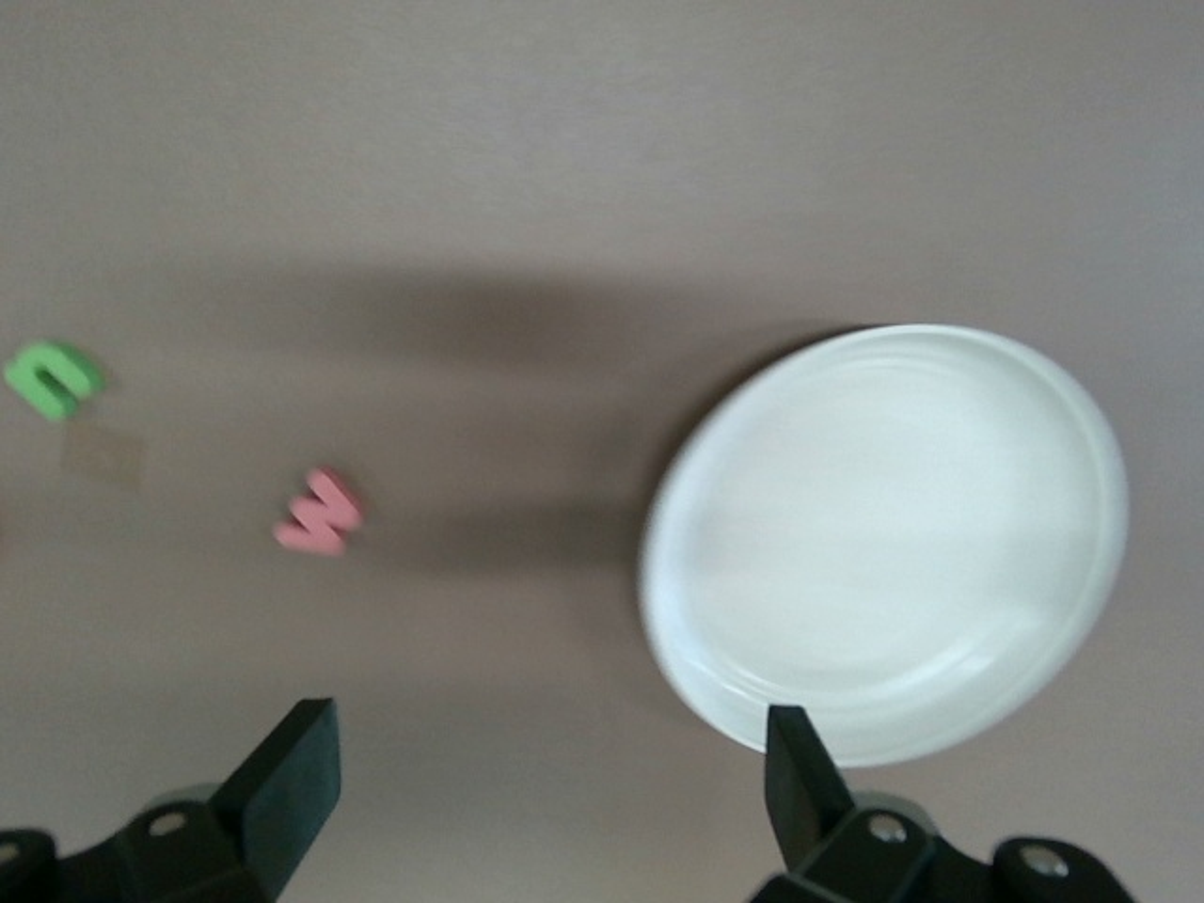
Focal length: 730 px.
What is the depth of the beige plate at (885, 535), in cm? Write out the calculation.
Real span ≈ 20.2 cm
Opposite edges: (644, 546), (1124, 546)
Span in pixels = 1124 - 644 = 480 px
Depth = focal length · real span / span in pixels = 730 · 20.2 / 480 = 30.7 cm
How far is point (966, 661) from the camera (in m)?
0.331
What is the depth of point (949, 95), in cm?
26.4
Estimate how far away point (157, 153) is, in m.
0.250
